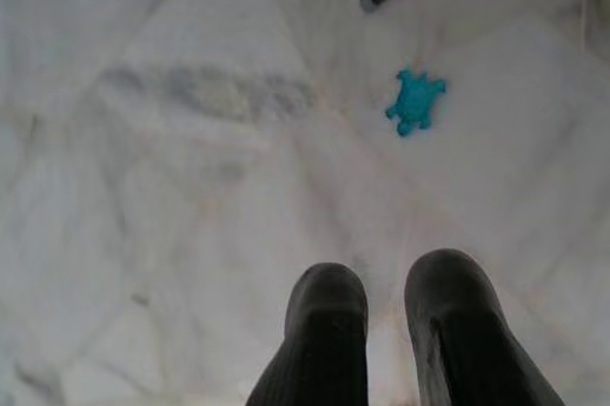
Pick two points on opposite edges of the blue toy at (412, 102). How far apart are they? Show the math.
True size ≈ 9.7 cm
Endpoints: (398, 133), (426, 72)
Apparent size = √((426 − 398)² + (133 − 72)²) = 67 px
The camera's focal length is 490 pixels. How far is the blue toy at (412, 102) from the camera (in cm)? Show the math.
Depth = focal length × true size ÷ apparent size = 490 × 9.7 ÷ 67 = 70.9 cm
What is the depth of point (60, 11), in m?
0.88
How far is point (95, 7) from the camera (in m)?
0.86
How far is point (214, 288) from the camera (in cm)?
80.0
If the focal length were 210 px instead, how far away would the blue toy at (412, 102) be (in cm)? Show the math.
Depth = focal length × true size ÷ apparent size = 210 × 9.7 ÷ 67 = 30.4 cm
